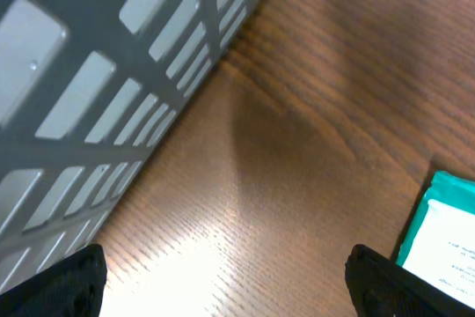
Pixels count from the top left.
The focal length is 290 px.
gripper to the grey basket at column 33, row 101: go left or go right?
Pretty sure it's left.
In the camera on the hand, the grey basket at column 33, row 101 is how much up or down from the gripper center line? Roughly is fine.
5 cm up relative to the gripper axis.
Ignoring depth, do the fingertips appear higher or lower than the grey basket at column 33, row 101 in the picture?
The fingertips are lower in the picture.
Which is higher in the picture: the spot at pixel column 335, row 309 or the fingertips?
In the picture, the fingertips appear higher than the spot at pixel column 335, row 309.
